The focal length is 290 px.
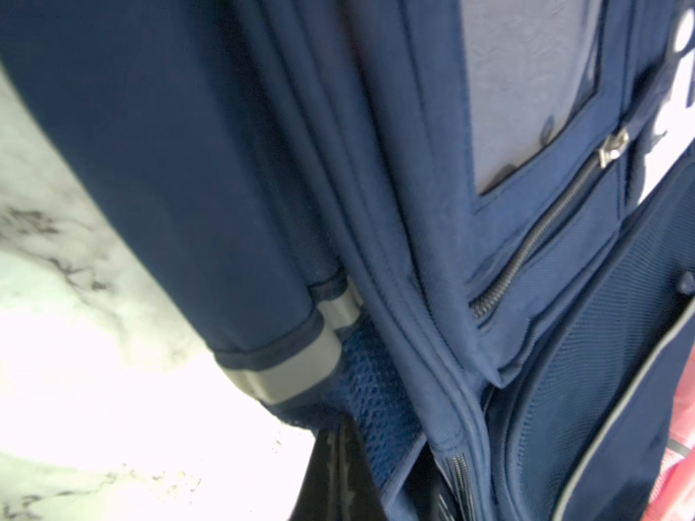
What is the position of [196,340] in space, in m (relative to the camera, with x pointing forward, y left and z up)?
(0.098, 0.053, -0.026)

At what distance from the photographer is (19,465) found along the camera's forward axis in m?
0.080

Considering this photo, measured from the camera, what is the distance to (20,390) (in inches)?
3.00

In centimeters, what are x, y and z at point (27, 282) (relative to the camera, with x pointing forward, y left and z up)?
(7.2, 8.6, -0.6)

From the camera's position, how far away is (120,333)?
0.282 feet

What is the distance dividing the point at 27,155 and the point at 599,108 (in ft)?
0.669

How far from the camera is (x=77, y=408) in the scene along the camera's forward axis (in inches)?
3.33

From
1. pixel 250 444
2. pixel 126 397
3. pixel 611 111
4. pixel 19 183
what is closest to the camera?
pixel 19 183

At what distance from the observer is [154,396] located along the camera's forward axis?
0.095 m

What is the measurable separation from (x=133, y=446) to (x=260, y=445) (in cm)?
4.7

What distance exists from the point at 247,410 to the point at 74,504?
59 millimetres

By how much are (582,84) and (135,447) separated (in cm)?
21.6

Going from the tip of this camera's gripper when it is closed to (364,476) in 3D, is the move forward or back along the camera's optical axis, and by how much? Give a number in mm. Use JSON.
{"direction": "back", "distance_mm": 27}

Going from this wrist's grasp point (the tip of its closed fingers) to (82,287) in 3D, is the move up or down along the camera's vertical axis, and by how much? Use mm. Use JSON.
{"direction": "up", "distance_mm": 44}

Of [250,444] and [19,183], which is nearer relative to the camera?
[19,183]

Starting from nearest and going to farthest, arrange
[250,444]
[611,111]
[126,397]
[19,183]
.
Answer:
[19,183]
[126,397]
[250,444]
[611,111]

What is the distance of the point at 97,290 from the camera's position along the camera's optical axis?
80 mm

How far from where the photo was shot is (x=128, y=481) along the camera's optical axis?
97mm

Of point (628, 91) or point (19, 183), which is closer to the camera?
point (19, 183)

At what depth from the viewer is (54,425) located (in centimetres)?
8.2

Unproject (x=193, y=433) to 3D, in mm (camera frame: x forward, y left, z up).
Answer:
(106, 58, -61)

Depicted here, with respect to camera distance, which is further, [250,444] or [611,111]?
[611,111]

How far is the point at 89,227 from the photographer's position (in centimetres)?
7.6

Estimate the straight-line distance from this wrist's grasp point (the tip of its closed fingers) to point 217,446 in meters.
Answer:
0.051

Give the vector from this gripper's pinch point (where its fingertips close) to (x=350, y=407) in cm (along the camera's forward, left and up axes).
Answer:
(0.7, -0.8, 0.3)

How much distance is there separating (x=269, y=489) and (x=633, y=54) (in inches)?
9.58

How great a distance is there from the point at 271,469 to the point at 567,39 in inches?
7.94
